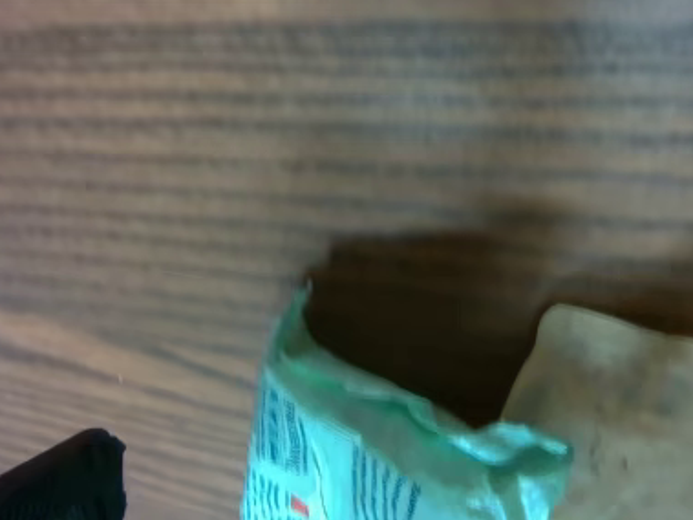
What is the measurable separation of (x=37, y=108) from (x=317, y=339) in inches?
3.51

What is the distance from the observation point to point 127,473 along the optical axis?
19.2cm

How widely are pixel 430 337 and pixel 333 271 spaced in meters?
0.029

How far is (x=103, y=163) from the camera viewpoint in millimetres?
157

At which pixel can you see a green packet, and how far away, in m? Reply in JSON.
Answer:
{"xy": [383, 467], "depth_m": 0.114}

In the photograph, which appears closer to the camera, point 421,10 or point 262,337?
point 421,10

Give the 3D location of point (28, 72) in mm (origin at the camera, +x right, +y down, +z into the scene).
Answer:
(-76, -45, 153)

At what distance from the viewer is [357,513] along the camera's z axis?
0.403 ft

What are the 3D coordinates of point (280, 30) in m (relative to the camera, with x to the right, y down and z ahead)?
(-0.014, -0.051, 0.133)

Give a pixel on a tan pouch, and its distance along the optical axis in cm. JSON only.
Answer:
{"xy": [639, 405], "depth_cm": 11.2}

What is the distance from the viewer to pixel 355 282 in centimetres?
14.9

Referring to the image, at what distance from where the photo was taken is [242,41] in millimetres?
136

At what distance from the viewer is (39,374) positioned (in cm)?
18.7

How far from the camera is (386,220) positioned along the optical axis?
5.54 inches

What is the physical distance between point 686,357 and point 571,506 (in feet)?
0.123

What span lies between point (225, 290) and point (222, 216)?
0.020 metres

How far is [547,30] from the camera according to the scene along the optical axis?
0.117m

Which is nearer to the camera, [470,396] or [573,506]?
[573,506]
